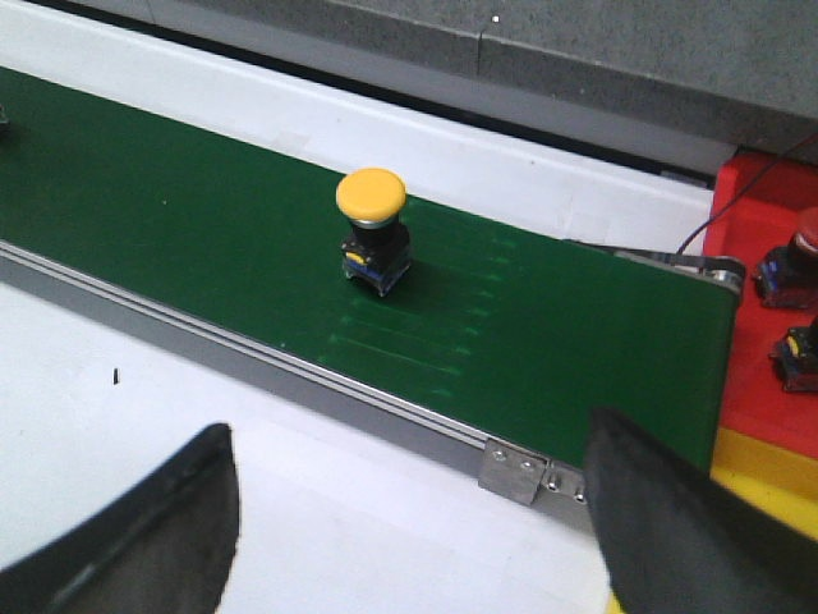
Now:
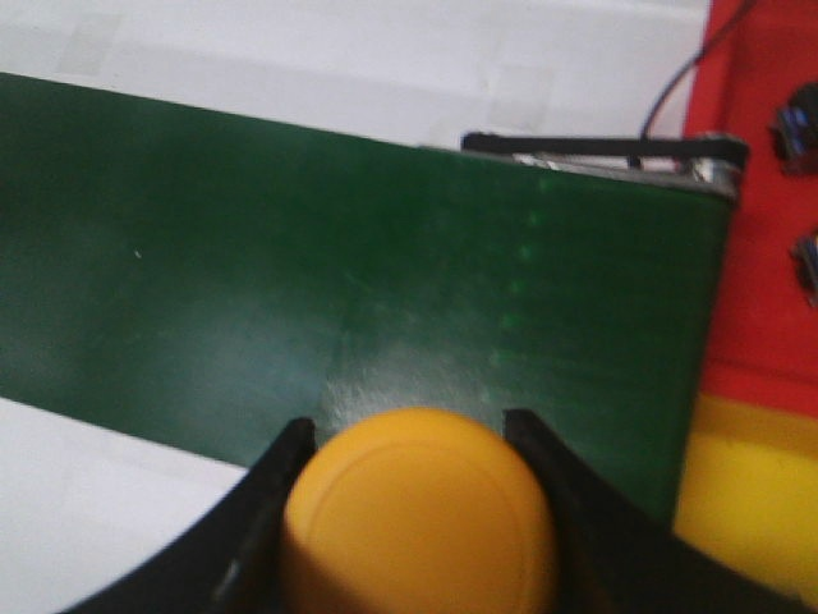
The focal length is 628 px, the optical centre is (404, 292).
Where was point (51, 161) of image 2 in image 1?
[289, 208]
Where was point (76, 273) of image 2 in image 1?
[303, 275]
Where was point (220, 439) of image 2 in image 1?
[401, 387]
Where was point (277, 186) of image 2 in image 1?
[445, 244]
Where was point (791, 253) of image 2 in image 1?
[770, 355]
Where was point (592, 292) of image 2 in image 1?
[651, 333]
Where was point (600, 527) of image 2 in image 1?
on the gripper
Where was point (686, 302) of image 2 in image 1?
[711, 347]
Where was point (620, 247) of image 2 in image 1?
[669, 310]
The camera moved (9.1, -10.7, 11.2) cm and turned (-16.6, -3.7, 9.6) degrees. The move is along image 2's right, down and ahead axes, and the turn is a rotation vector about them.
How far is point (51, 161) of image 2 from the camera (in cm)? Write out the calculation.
In image 1: (289, 208)
Lens distortion: small
With the camera's turn undone = (289, 208) rotated by (16.6, 3.7, -9.6) degrees = (294, 32)
Shift in x = 294 - 51 = 243 px
Pixels from centre = 294 - 404 = -110 px
Depth = (focal length * move right - pixels from centre * move ahead) / shift = (628 * 9.1 - (-110) * 11.2) / 243 = (5714.8 - (-1232)) / 243 = 6946.8 / 243 = 28.6 cm
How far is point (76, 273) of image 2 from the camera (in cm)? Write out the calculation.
In image 1: (303, 275)
Lens distortion: small
With the camera's turn undone = (303, 275) rotated by (16.6, 3.7, -9.6) degrees = (323, 103)
Shift in x = 323 - 76 = 247 px
Pixels from centre = 323 - 404 = -81 px
Depth = (focal length * move right - pixels from centre * move ahead) / shift = (628 * 9.1 - (-81) * 11.2) / 247 = (5714.8 - (-907.2)) / 247 = 6622 / 247 = 26.8 cm
